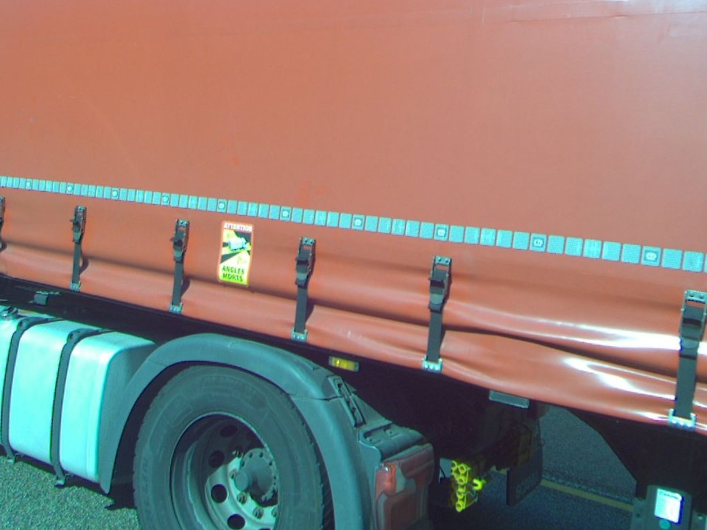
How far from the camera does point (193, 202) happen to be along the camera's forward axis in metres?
3.05

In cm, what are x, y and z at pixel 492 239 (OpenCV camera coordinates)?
(49, -9, 238)

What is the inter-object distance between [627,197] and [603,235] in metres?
0.15

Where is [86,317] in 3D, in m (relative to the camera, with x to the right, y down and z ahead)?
(-1.69, 0.32, 4.25)

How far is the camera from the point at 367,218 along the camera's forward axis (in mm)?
2366

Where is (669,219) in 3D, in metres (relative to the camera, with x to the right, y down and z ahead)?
(1.07, -0.15, 2.27)

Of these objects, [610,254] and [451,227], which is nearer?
[451,227]

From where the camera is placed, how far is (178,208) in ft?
9.18

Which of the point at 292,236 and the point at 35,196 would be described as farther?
the point at 35,196

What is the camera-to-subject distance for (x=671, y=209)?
2277mm

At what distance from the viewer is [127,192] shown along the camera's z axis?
293 cm

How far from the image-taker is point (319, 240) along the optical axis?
2.91 m

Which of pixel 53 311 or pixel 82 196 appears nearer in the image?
pixel 82 196

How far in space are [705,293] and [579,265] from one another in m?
0.45

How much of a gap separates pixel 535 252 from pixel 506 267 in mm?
502

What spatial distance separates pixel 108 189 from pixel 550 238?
6.49 feet

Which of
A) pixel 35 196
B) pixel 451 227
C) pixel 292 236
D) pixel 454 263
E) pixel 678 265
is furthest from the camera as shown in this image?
pixel 35 196

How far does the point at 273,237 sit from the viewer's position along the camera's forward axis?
306cm

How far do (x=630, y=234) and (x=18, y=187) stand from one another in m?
2.88

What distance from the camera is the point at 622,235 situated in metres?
2.36

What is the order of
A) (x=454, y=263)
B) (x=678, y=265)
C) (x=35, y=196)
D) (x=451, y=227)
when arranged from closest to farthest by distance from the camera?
(x=678, y=265), (x=451, y=227), (x=454, y=263), (x=35, y=196)

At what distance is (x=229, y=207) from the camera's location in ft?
10.5

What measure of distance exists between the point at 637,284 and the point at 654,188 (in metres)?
0.33
